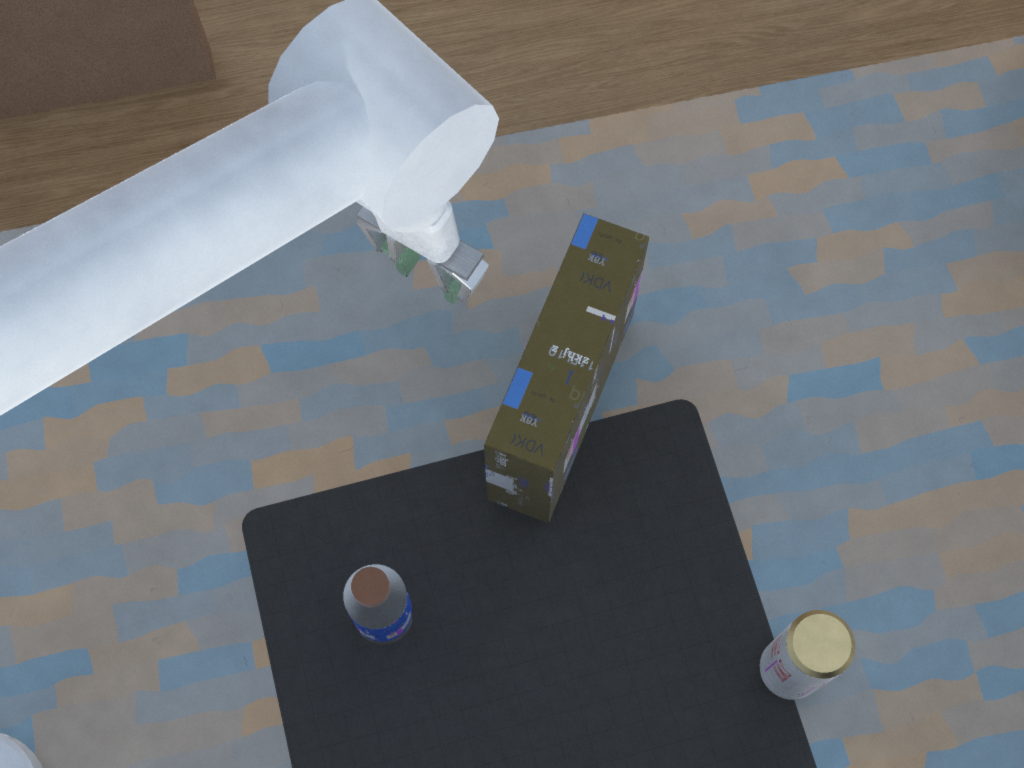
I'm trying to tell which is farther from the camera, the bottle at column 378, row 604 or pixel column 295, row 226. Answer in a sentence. Of the bottle at column 378, row 604 and pixel column 295, row 226, the one farther from the camera is the bottle at column 378, row 604.
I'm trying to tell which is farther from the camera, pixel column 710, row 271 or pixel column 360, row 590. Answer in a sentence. Of pixel column 710, row 271 and pixel column 360, row 590, the one farther from the camera is pixel column 710, row 271.
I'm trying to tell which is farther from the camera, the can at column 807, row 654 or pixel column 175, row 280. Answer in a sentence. Of the can at column 807, row 654 and pixel column 175, row 280, the one farther from the camera is the can at column 807, row 654.
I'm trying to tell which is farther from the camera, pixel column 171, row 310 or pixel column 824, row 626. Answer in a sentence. Of pixel column 171, row 310 and pixel column 824, row 626, the one farther from the camera is pixel column 824, row 626.
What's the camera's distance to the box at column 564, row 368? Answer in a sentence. From the look of it, the box at column 564, row 368 is 112.1 cm from the camera.
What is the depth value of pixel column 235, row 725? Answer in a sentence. Looking through the camera, pixel column 235, row 725 is about 119.0 cm away.
